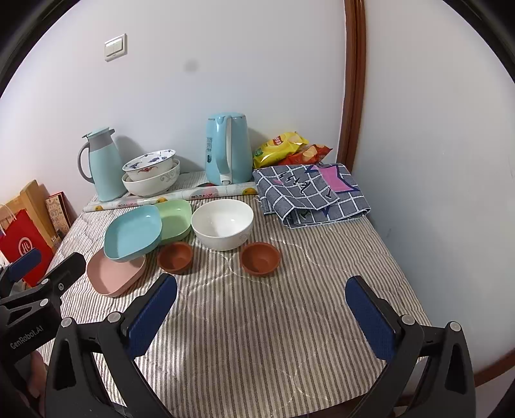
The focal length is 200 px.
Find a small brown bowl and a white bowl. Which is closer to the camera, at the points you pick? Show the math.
Small brown bowl: pixel (260, 258), depth ≈ 36.2 cm
White bowl: pixel (222, 222), depth ≈ 42.2 cm
Compare the depths: 36.2 < 42.2
Closer to the camera: small brown bowl
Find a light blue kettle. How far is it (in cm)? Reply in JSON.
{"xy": [106, 164], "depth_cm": 46.8}
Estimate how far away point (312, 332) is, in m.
0.257
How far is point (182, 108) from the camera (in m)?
0.535
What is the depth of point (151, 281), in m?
0.321
